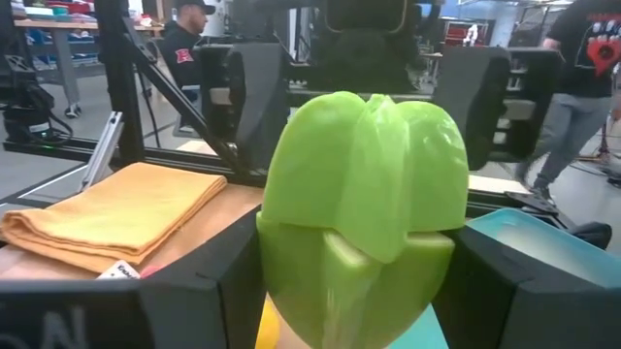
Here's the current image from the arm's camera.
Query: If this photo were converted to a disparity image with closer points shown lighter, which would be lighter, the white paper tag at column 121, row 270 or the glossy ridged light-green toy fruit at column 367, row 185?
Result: The glossy ridged light-green toy fruit.
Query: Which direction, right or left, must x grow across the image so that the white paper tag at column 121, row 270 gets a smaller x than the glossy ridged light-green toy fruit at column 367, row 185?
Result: Right.
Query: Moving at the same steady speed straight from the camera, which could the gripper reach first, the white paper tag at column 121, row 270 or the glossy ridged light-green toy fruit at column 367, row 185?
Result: The glossy ridged light-green toy fruit.
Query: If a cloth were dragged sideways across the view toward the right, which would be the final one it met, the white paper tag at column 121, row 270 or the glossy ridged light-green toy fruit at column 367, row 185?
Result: The glossy ridged light-green toy fruit.
